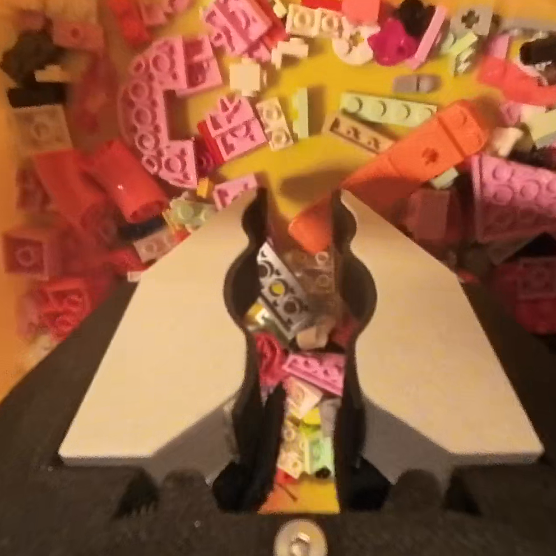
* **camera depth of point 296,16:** 133 mm.
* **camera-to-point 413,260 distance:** 100 mm.
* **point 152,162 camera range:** 156 mm.
